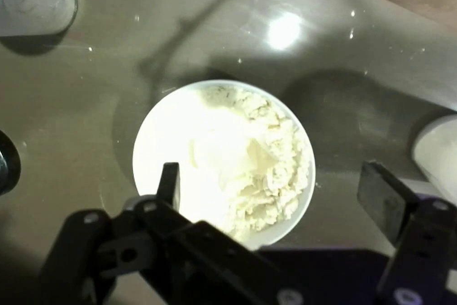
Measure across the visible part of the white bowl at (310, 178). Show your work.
Actual size: about 15.9 cm
Edges: (146, 117), (312, 196)
Size in pixels = sqrt((312 - 146)^2 + (196 - 117)^2) = 184 px
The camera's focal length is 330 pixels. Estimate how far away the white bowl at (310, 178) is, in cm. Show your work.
Distance from the camera = focal length * actual size / size in pixels = 330 * 15.9 / 184 = 28.5 cm
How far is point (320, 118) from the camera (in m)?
0.335
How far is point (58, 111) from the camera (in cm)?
38.8
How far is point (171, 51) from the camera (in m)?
0.346
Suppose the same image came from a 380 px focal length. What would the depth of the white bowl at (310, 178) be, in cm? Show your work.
Distance from the camera = focal length * actual size / size in pixels = 380 * 15.9 / 184 = 32.8 cm
